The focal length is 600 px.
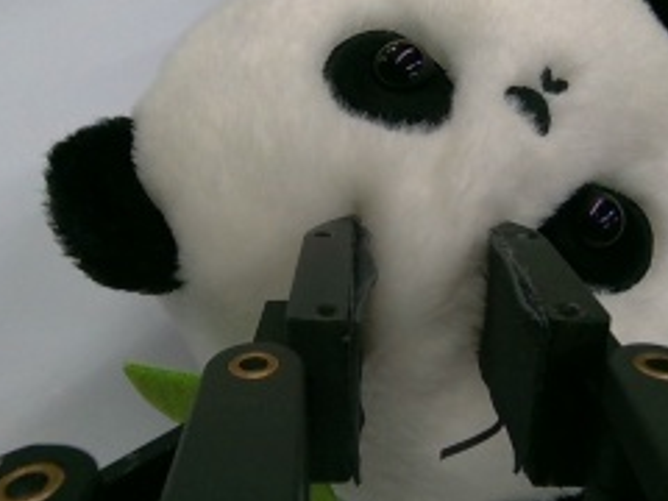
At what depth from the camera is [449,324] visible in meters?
0.099

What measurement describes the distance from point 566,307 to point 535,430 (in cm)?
1.6

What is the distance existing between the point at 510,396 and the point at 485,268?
0.023m

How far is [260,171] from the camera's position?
123mm

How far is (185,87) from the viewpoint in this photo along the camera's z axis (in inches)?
4.38

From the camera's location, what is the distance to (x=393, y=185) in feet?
0.375

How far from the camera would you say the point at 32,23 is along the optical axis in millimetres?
243

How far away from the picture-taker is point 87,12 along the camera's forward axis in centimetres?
25.4

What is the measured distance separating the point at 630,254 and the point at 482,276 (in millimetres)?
34

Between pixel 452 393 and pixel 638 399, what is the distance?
0.138ft

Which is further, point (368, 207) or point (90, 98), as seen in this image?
point (90, 98)

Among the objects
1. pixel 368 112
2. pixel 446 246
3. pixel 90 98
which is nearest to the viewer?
pixel 446 246

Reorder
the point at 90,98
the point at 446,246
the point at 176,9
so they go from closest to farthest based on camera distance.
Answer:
the point at 446,246 < the point at 90,98 < the point at 176,9

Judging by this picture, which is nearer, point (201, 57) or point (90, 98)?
point (201, 57)

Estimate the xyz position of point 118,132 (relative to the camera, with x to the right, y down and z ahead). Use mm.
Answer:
(-41, -23, 117)

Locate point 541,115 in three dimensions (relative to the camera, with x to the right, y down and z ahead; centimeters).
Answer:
(4.1, -2.7, 11.6)

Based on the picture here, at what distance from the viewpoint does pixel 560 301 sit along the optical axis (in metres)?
0.074

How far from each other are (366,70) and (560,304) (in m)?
0.069

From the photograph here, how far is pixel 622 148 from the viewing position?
117 millimetres

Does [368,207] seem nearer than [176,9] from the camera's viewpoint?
Yes

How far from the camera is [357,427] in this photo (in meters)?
0.079

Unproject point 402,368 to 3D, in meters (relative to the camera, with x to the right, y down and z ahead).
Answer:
(0.012, 0.020, 0.101)

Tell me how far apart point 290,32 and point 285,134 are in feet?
0.072
